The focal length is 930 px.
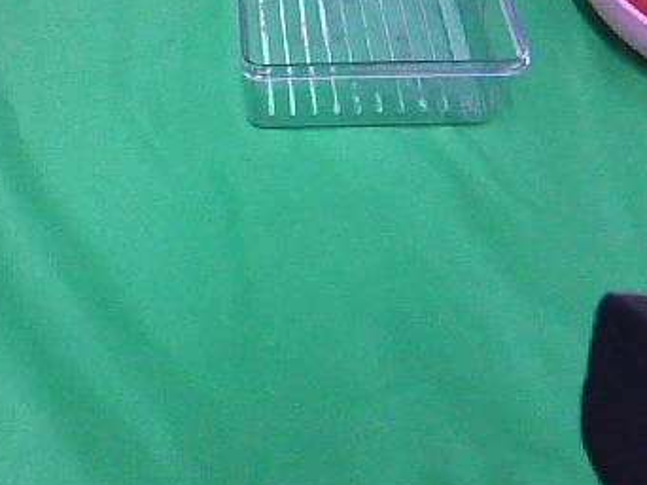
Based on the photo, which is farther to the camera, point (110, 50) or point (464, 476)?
point (110, 50)

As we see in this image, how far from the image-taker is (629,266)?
1.442ft

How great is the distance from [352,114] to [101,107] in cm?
12.6

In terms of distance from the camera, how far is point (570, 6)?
529mm

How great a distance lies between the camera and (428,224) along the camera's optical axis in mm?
440

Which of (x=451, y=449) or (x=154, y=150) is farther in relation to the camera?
(x=154, y=150)

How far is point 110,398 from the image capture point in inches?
14.86

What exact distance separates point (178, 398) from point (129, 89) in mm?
167

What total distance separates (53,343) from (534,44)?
0.296 metres

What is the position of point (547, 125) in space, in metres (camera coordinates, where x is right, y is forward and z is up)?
(0.111, 0.480, 0.059)

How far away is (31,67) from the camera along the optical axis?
0.466 meters

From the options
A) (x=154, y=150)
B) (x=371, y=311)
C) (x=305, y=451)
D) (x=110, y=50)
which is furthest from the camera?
(x=110, y=50)

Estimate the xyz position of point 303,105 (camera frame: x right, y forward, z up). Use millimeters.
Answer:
(-9, 464, 68)

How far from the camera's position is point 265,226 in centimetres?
42.9

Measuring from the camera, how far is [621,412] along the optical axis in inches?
4.78

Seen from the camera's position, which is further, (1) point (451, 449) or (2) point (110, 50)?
(2) point (110, 50)

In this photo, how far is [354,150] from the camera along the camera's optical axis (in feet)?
1.504

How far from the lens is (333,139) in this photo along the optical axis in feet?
1.511

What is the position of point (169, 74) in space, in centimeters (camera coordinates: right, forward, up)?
(-7.9, 47.2, 8.6)

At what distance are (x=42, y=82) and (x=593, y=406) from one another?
0.390 m

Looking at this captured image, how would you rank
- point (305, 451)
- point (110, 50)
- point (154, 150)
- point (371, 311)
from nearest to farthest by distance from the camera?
point (305, 451) → point (371, 311) → point (154, 150) → point (110, 50)

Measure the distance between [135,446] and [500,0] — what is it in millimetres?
267

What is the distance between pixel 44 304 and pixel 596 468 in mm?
307
